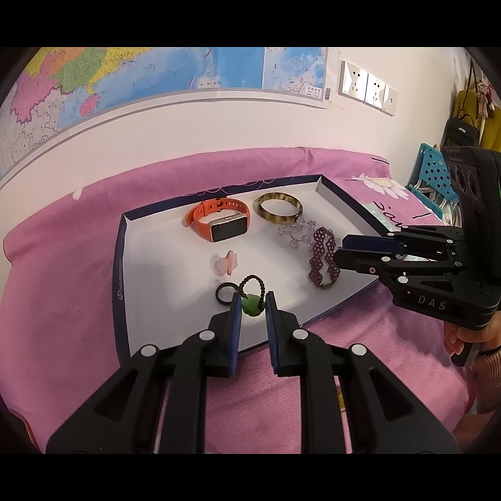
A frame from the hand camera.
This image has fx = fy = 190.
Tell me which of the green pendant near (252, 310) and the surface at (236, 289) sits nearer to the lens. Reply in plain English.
Going with the green pendant near (252, 310).
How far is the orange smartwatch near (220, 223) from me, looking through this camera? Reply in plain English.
It's about 19.3 centimeters away.
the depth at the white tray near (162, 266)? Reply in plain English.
Roughly 18.0 centimeters from the viewpoint.
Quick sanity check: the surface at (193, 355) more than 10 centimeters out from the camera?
No
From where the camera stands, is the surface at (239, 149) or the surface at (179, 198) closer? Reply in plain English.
The surface at (179, 198) is closest.
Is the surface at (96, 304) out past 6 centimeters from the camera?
Yes
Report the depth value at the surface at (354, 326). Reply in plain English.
Looks like 14.8 centimeters.
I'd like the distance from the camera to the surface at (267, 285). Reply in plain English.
Maybe 17.4 centimeters.
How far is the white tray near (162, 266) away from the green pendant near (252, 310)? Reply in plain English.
~11.0 centimeters
